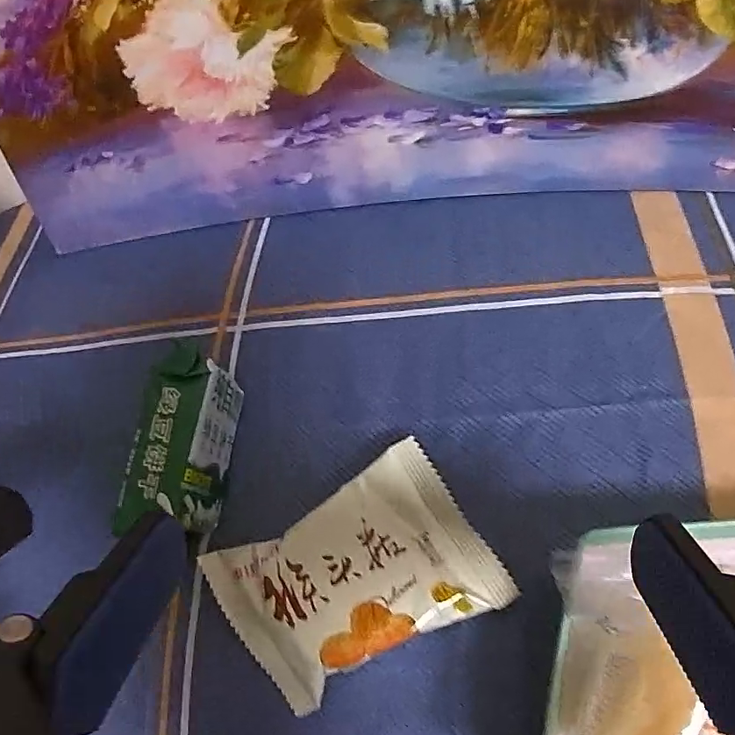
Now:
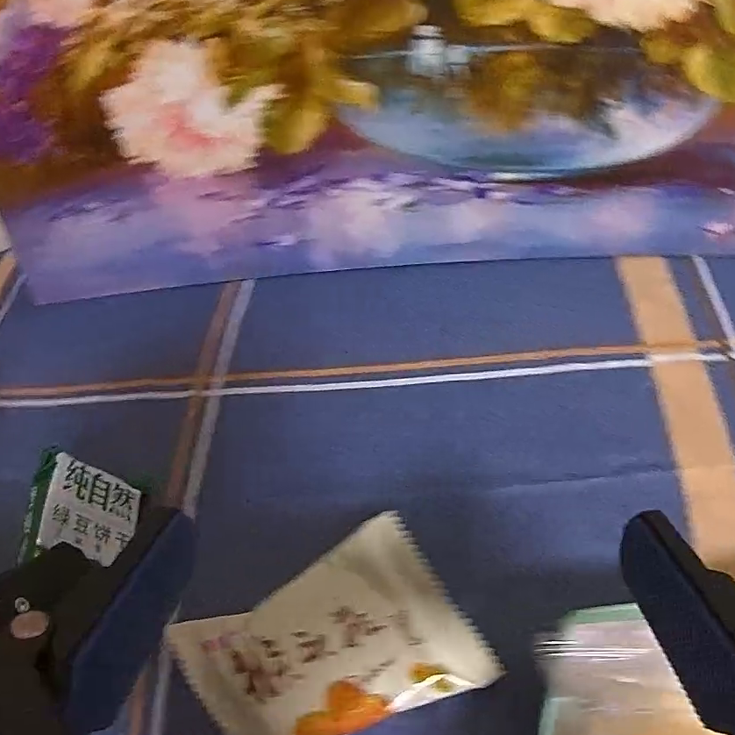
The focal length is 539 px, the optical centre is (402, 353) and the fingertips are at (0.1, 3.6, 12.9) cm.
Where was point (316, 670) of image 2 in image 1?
[342, 592]
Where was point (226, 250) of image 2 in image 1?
[244, 190]
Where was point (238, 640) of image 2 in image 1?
[268, 566]
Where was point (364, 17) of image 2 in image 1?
out of view
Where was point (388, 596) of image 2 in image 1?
[409, 520]
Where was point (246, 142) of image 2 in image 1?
[261, 85]
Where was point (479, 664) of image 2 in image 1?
[496, 585]
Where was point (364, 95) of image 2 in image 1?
[377, 35]
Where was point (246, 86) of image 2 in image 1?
[258, 31]
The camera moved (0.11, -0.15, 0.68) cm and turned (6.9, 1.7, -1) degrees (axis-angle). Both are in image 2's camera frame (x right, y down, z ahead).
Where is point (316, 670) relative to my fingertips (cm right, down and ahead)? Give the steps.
Same point in image 1: (342, 592)
Lens distortion: too large to triangulate
Estimated depth ≈ 14.0 cm
Right of the camera ≈ -2.6 cm
Down from the camera ≈ 9.5 cm
From the fingertips = (right, down, depth) − fingertips = (-2.6, 9.5, 14.0) − (0.1, 3.6, 12.9) = (-2.7, 5.9, 1.1) cm
Between the fingers? no
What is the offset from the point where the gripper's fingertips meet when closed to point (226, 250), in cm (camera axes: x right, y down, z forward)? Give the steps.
Same point in image 1: (244, 190)
Lens distortion: small
Corrected for the turn = (244, 190) rotated by (-6.9, -1.7, 1) degrees = (234, 255)
Shift in x = 234 − 226 = 8 px, too small to triangulate
Estimated depth ≈ 26.3 cm
Right of the camera ≈ -9.0 cm
Down from the camera ≈ -5.3 cm
From the fingertips = (right, down, depth) − fingertips = (-9.0, -5.3, 26.3) − (0.1, 3.6, 12.9) = (-9.1, -8.9, 13.4) cm
Between the fingers? no
